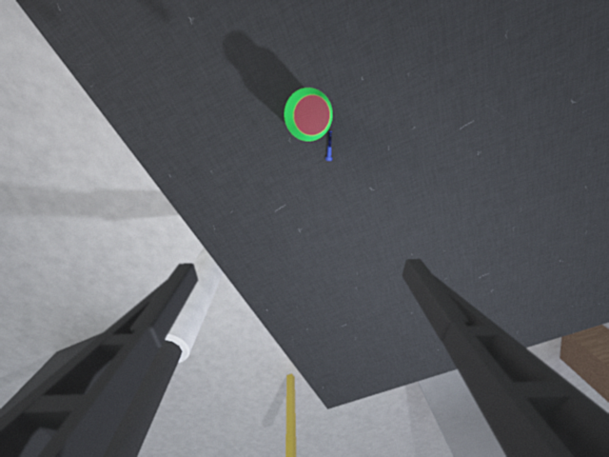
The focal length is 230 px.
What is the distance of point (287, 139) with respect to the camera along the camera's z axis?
32.0 centimetres

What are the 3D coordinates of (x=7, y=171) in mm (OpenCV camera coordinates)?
(-1415, -269, 1110)

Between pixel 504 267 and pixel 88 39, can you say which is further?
pixel 504 267

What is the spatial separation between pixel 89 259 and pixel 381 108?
1721 mm

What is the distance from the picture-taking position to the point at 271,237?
1.265 feet

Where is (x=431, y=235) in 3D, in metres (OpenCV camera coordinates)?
(0.219, 0.012, 0.402)

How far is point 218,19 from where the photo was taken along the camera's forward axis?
0.856ft

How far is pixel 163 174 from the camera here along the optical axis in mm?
331

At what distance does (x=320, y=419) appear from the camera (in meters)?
2.245

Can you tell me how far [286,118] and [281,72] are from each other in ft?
0.357

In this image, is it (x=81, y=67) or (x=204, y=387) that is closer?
(x=81, y=67)

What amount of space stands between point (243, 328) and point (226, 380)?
61.1 centimetres

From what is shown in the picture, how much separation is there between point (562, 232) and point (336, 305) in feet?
1.391

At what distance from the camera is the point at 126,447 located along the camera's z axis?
0.305 meters

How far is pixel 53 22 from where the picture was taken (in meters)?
0.254

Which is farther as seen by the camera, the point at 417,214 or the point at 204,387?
the point at 204,387

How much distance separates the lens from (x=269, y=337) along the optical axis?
1.709m
